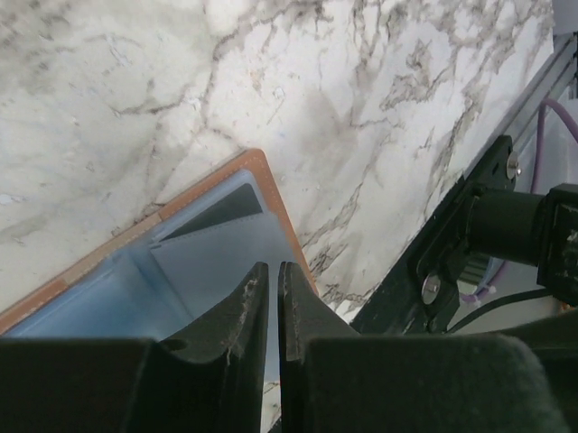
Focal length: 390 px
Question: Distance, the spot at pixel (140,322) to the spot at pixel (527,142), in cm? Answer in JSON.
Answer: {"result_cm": 46.9}

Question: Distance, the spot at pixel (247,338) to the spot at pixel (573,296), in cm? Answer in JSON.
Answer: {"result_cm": 29.0}

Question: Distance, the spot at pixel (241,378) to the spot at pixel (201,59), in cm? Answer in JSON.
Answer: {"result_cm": 14.0}

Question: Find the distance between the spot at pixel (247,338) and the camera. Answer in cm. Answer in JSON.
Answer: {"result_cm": 8.1}

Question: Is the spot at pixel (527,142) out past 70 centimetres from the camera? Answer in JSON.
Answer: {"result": false}

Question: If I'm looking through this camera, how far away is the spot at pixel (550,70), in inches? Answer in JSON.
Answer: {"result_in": 18.2}

